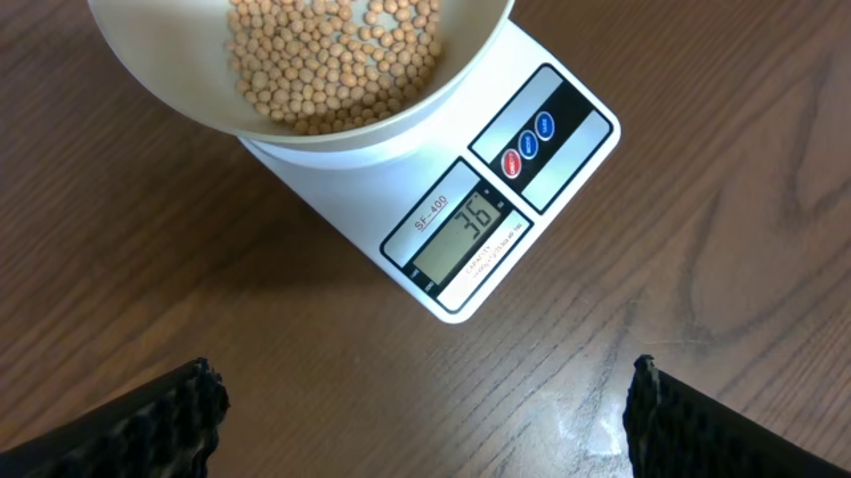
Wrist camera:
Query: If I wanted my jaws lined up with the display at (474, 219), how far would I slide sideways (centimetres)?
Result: right 2.5
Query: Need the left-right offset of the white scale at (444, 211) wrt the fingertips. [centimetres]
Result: right 0.8
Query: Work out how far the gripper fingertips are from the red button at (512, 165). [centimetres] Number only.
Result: 17.1
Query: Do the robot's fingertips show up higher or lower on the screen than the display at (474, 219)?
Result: lower
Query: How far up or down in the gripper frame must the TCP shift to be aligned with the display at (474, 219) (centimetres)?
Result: down 2.3
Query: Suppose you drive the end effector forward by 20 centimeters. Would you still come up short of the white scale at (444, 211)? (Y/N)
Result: N
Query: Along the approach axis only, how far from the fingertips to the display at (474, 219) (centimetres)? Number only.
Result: 14.8
